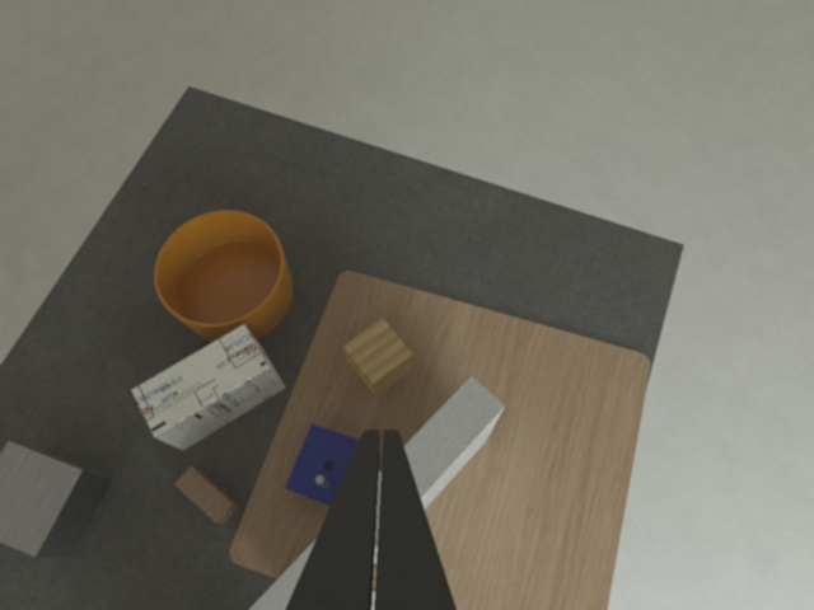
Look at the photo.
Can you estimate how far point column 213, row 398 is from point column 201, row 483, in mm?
82
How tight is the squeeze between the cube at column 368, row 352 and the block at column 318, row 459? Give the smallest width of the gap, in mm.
47
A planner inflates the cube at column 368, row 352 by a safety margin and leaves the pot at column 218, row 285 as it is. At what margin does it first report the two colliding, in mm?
81
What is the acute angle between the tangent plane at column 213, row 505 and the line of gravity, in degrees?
90
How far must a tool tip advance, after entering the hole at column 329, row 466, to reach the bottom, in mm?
7
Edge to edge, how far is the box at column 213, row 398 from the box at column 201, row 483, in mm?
24
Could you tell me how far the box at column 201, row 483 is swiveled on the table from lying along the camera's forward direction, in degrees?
49
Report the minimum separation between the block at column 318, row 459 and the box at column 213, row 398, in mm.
51
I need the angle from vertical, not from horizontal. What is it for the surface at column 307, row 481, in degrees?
90
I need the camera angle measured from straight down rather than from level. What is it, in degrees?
23
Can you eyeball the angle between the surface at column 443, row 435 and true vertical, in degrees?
90
